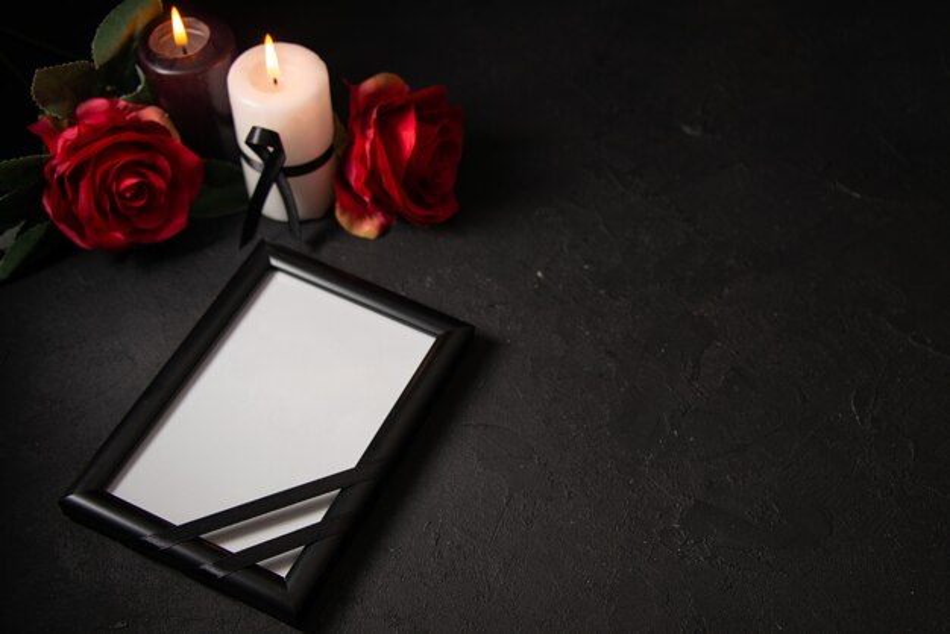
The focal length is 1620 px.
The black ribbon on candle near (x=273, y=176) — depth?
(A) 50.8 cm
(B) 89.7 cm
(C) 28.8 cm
(B) 89.7 cm
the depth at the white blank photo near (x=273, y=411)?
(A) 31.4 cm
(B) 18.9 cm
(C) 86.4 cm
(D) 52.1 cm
(C) 86.4 cm
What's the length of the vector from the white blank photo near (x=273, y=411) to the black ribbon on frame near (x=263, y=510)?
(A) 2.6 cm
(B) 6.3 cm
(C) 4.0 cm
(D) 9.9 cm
(B) 6.3 cm
